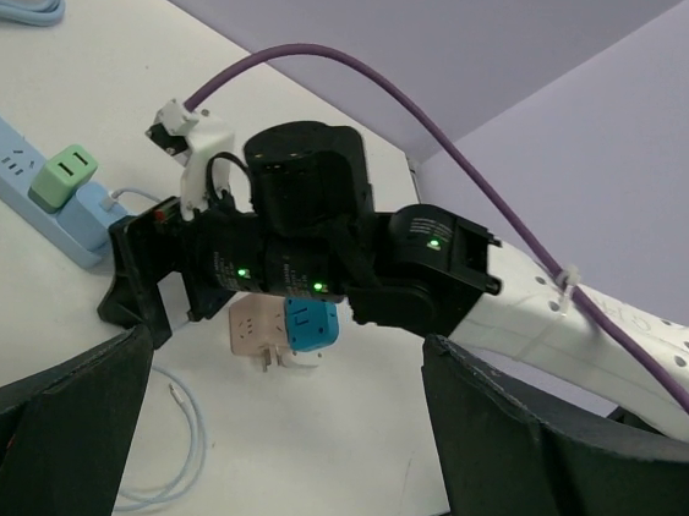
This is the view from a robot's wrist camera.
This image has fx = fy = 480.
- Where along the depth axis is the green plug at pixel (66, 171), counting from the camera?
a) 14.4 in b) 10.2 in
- a
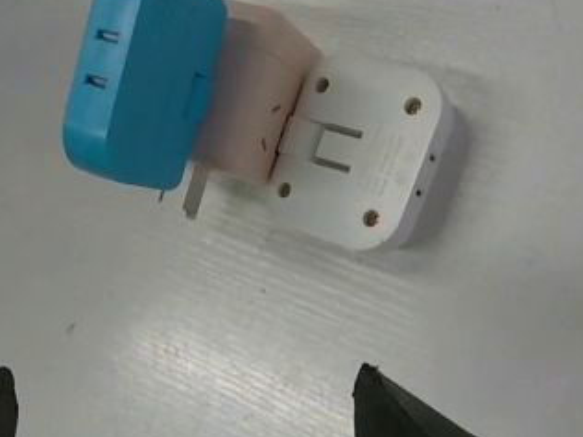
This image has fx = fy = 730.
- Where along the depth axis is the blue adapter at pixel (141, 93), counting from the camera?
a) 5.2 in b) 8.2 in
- b
